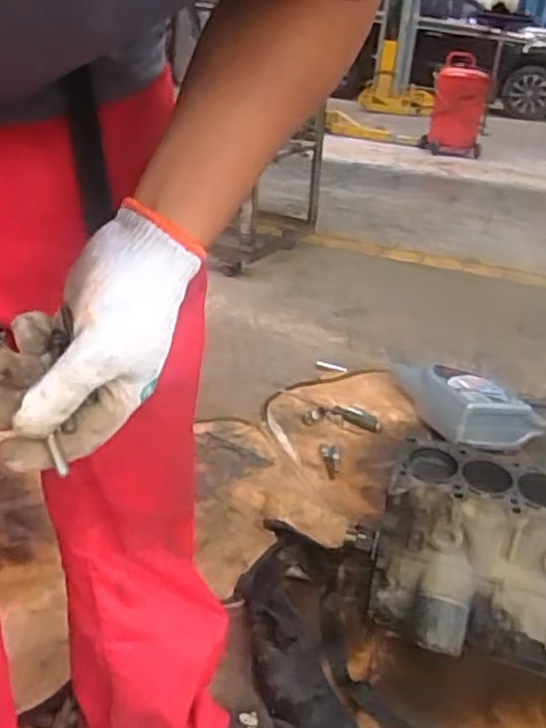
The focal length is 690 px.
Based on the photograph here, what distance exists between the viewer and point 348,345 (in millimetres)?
1927

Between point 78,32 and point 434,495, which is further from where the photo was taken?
point 434,495

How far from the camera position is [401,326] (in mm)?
2049

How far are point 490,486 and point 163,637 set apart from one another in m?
0.504

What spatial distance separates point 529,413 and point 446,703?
733 mm

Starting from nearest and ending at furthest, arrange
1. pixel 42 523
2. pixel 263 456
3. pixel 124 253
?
1. pixel 124 253
2. pixel 42 523
3. pixel 263 456

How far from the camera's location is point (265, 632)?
985 mm

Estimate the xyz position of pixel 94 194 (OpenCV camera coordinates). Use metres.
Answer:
(-0.132, -0.126, 0.503)

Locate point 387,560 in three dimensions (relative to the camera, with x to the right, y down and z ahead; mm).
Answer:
(162, 276, 1015)

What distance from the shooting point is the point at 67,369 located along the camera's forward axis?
0.393 meters

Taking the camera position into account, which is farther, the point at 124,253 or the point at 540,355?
the point at 540,355

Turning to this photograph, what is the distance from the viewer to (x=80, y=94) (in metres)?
0.494

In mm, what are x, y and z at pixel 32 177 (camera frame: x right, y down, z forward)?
(-170, -132, 480)

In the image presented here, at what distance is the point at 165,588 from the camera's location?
0.719 m

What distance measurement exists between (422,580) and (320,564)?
0.648ft

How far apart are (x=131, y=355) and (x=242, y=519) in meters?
0.881

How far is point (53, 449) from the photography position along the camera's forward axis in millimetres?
401

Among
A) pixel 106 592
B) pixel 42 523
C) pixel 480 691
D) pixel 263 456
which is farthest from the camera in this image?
pixel 263 456

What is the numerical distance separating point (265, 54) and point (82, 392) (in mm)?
230

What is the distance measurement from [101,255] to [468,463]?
757mm

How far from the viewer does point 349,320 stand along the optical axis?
2.055m

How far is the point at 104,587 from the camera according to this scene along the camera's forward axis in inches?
27.11

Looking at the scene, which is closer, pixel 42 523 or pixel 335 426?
pixel 42 523
